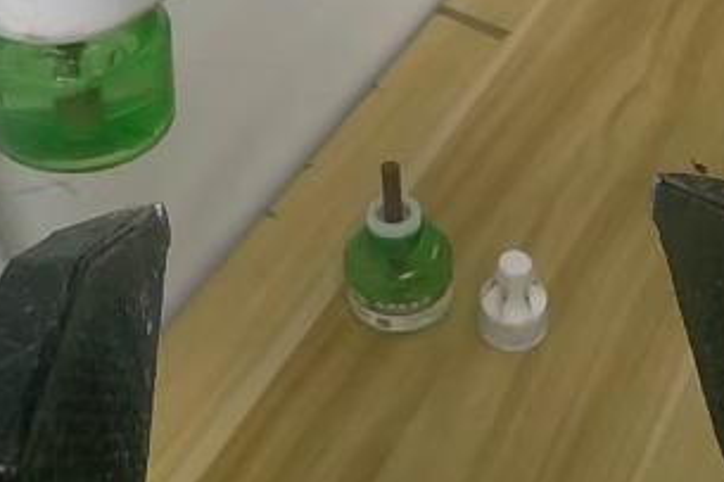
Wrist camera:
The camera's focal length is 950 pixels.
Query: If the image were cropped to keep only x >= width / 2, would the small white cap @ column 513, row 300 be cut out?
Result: No
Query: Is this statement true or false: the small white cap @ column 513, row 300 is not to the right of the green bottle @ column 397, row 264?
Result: False
